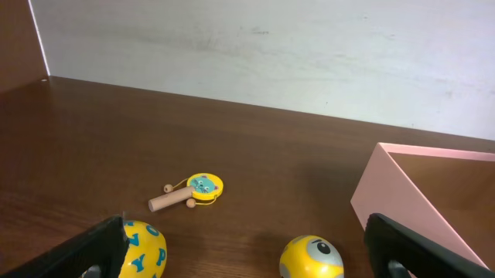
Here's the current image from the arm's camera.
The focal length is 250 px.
Question for the scene: gripper goes 0.03 metres ahead in its facing direction — is the yellow one-eyed egg at (310, 259) still beyond it? Answer yes or no.
Answer:
yes
my fingertips and the wooden handle: how far apart in meters?
Answer:
0.236 metres
need the TCP aimed at the yellow one-eyed egg at (310, 259), camera frame up or down?
Answer:
down
Where is the yellow one-eyed egg at (310, 259) left-right relative to the gripper fingers, and how far in meters?
Answer:
right: 0.054 metres
